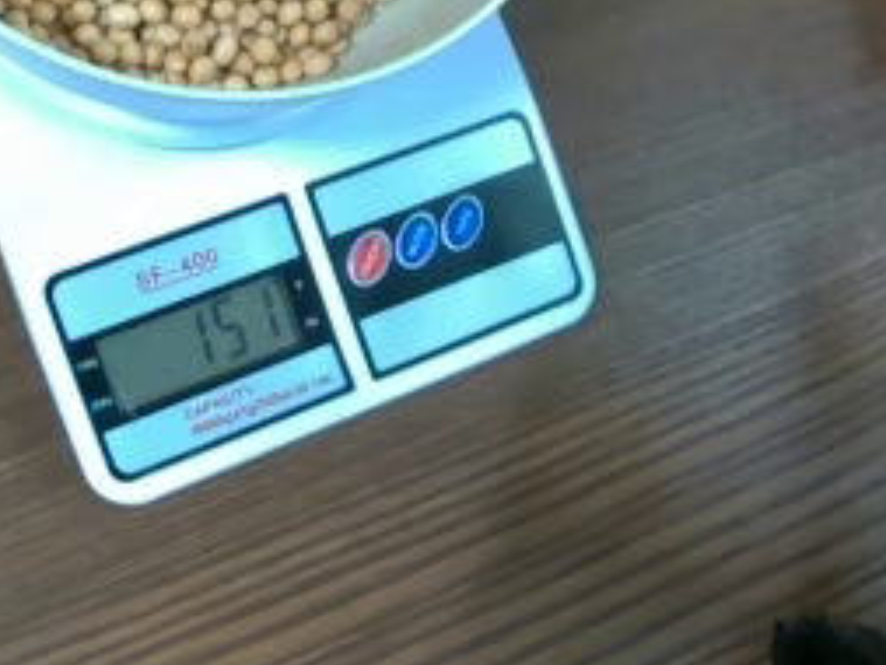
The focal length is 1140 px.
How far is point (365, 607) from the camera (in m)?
0.309
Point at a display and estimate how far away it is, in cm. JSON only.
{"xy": [222, 334], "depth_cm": 29.6}
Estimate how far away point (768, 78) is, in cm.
36.3
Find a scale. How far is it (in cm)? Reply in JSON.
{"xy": [285, 278], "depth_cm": 30.1}
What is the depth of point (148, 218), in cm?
29.2
